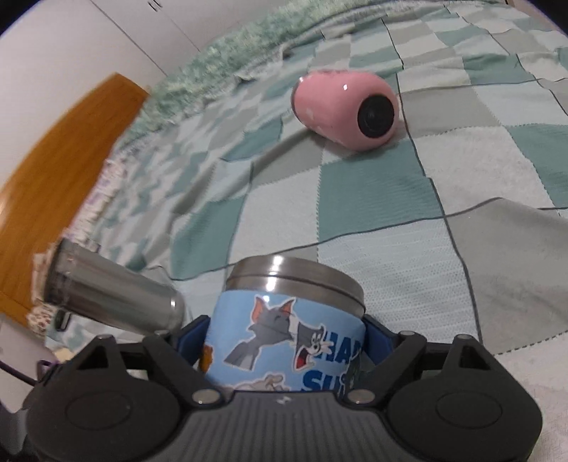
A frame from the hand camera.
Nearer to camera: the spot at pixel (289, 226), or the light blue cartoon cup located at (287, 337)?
the light blue cartoon cup located at (287, 337)
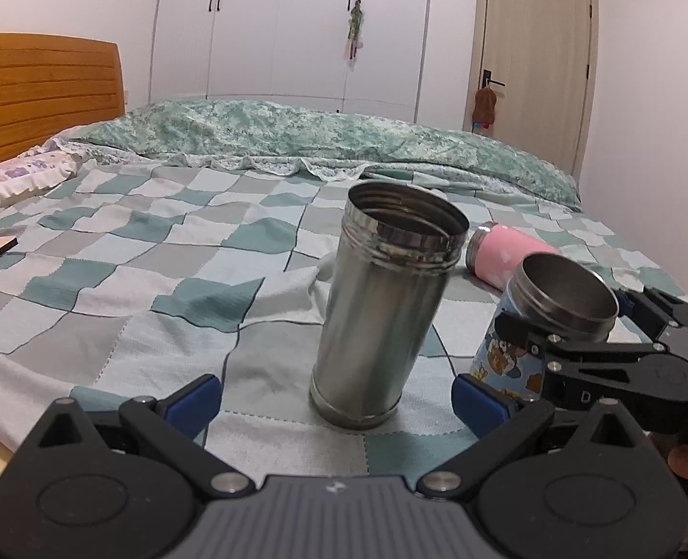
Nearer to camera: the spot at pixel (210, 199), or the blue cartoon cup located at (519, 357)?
the blue cartoon cup located at (519, 357)
